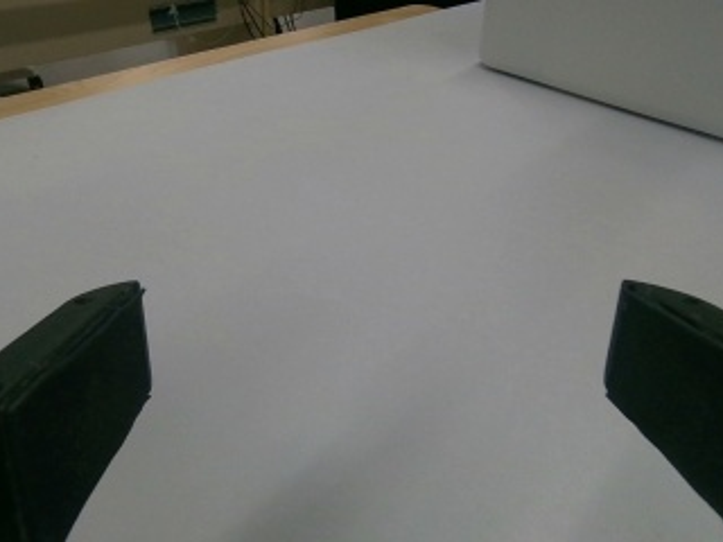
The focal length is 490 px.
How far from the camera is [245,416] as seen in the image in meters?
0.16

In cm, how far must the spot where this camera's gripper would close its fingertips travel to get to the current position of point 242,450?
7.0

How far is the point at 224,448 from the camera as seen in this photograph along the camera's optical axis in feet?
0.48

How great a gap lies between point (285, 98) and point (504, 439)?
0.29 metres

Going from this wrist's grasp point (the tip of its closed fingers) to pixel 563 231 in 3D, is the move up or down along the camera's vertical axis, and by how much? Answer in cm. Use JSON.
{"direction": "up", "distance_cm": 2.7}

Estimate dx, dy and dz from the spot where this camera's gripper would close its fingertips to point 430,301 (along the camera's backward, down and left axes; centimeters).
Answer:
(-9.2, 0.5, -2.7)

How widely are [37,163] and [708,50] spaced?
0.41m

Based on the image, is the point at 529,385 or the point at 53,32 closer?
the point at 529,385

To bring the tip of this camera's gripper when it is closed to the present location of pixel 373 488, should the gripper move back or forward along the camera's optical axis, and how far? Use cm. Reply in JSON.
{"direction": "forward", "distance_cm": 2.9}

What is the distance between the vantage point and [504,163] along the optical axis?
303mm

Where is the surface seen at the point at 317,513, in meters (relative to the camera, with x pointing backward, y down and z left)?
(-0.136, 0.068, 0.012)

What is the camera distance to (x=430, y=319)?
7.78 inches

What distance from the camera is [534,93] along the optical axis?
0.39 meters

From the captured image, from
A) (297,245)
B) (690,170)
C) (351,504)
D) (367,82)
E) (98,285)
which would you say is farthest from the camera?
(367,82)

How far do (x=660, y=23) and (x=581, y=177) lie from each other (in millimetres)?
131

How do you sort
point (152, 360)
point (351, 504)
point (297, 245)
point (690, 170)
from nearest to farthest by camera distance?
point (351, 504) < point (152, 360) < point (297, 245) < point (690, 170)

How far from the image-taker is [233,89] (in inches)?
14.45

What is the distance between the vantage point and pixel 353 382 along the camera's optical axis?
0.17 meters

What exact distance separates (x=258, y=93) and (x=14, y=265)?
220 mm

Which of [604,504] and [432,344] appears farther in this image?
[432,344]

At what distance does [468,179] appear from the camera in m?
0.29

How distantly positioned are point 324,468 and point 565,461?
7.5 cm

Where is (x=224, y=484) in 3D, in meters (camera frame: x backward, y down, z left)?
(-0.139, 0.062, 0.040)

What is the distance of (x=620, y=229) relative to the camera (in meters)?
0.26

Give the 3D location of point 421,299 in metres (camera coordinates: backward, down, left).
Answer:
(-0.206, 0.012, -0.024)

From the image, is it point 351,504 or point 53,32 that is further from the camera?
point 53,32

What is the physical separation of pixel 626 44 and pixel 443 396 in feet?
1.02
